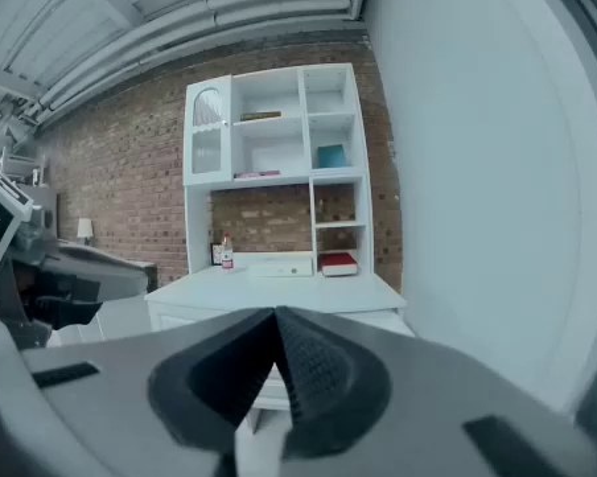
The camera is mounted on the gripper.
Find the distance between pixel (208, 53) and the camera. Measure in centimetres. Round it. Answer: Somewhere near 118 centimetres.
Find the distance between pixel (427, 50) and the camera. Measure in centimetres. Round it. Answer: Somewhere near 62 centimetres.
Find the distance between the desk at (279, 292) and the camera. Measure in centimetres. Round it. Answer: Somewhere near 83 centimetres.
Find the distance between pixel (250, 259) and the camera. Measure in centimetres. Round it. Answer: Somewhere near 125 centimetres.
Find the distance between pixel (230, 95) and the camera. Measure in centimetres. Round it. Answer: Somewhere near 91 centimetres.
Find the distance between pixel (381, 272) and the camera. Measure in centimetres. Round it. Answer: Somewhere near 135 centimetres.
